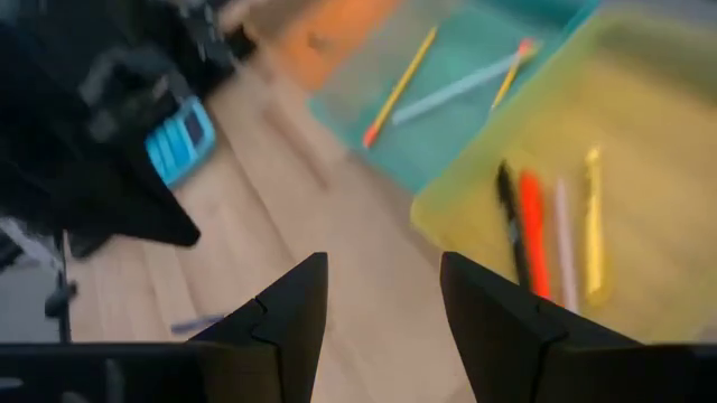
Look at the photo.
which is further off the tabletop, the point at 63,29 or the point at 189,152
point at 63,29

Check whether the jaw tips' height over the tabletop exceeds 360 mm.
no

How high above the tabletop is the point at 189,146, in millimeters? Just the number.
21

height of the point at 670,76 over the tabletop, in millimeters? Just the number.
15

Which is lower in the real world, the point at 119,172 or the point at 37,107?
point at 119,172

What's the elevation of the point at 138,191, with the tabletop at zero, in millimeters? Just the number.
221

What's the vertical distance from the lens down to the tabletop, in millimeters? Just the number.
335

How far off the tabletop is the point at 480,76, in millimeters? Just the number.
0

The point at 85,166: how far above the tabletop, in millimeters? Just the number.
250

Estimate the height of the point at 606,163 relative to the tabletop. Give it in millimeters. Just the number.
0

